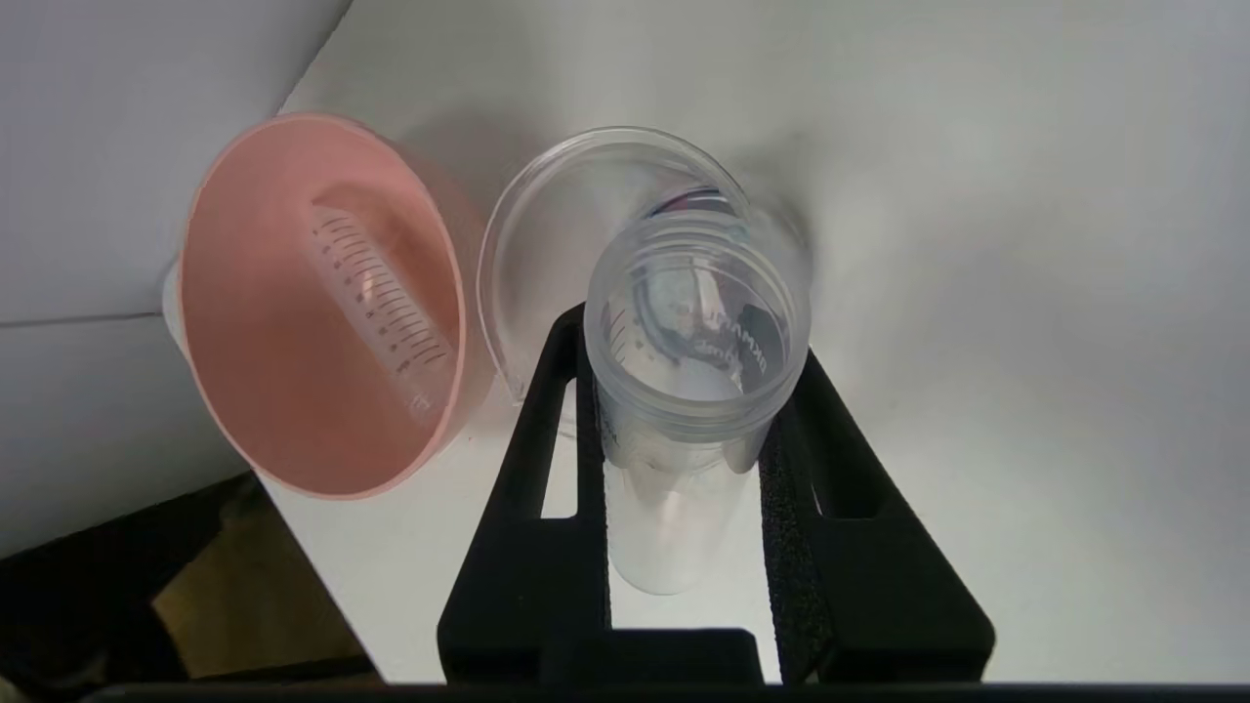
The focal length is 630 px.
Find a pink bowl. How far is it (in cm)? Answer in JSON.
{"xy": [293, 409], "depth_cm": 28.9}
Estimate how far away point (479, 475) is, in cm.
32.2
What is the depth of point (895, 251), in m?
0.23
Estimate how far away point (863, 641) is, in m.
0.06
